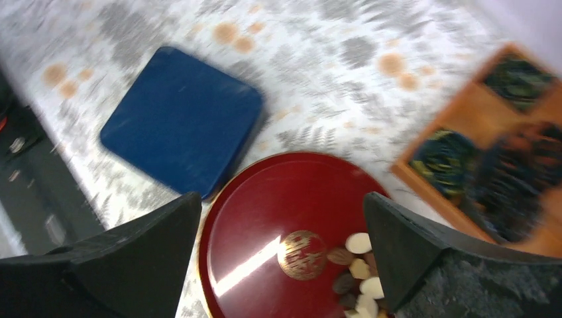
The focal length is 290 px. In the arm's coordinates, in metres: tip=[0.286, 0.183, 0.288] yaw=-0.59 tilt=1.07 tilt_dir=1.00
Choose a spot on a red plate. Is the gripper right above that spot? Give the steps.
Red plate: pixel (285, 213)
Going straight down, the gripper lands at: (293, 210)
Gap right in the picture ≈ -0.010 m
Gap up in the picture ≈ -0.004 m
Picture right, in the arm's axes = (cos(yaw), sin(yaw)) = (cos(-0.59), sin(-0.59)) = (0.831, -0.556)
Picture up, in the arm's axes = (-sin(yaw), cos(yaw)) = (0.556, 0.831)
Move = gap right × picture right + gap up × picture up = -0.010 × (0.831, -0.556) + (-0.004) × (0.556, 0.831) = (-0.011, 0.002) m
Goal = tip + move = (0.286, 0.183) + (-0.011, 0.002) = (0.275, 0.185) m
Length of the move = √((-0.011)² + 0.002²) = 0.011 m
Lined up (within 0.02 m)? 0.011 < 0.02, so yes
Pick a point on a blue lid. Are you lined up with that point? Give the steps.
Blue lid: pixel (178, 129)
Going straight down, the gripper lands at: (293, 210)
Gap right in the picture ≈ -0.157 m
Gap up in the picture ≈ 0.110 m
Picture right, in the arm's axes = (cos(yaw), sin(yaw)) = (cos(-0.59), sin(-0.59)) = (0.831, -0.556)
Picture up, in the arm's axes = (-sin(yaw), cos(yaw)) = (0.556, 0.831)
Move = gap right × picture right + gap up × picture up = -0.157 × (0.831, -0.556) + 0.110 × (0.556, 0.831) = (-0.069, 0.179) m
Goal = tip + move = (0.286, 0.183) + (-0.069, 0.179) = (0.217, 0.362) m
Length of the move = √((-0.069)² + 0.179²) = 0.192 m
Lined up (within 0.02 m)? 0.192 ≥ 0.02, so no
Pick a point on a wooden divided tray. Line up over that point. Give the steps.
Wooden divided tray: pixel (480, 115)
Going straight down, the gripper lands at: (293, 210)
Gap right in the picture ≈ 0.290 m
Gap up in the picture ≈ 0.141 m
Picture right, in the arm's axes = (cos(yaw), sin(yaw)) = (cos(-0.59), sin(-0.59)) = (0.831, -0.556)
Picture up, in the arm's axes = (-sin(yaw), cos(yaw)) = (0.556, 0.831)
Move = gap right × picture right + gap up × picture up = 0.290 × (0.831, -0.556) + 0.141 × (0.556, 0.831) = (0.319, -0.044) m
Goal = tip + move = (0.286, 0.183) + (0.319, -0.044) = (0.605, 0.139) m
Length of the move = √(0.319² + (-0.044)²) = 0.322 m
Lined up already (within 0.02 m)? 0.322 ≥ 0.02, so no
